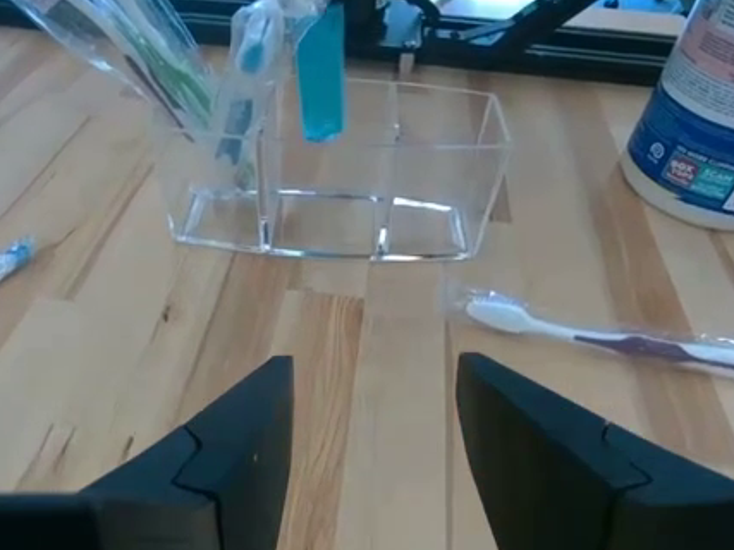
Prompt: What's the length of the vector from the point at 447,131 to the point at 110,91? (Unit: mm)
Response: Around 274 mm.

Prompt: What's the z-distance of the point at 599,47 from the camera? (Unit: mm)
Response: 522 mm from the camera.

Prompt: Please report the distance between the lens and the point at 685,394. (Unit: mm)
Response: Depth: 280 mm.

Prompt: The point at 447,131 is it farther from camera than the point at 619,346?
Response: yes

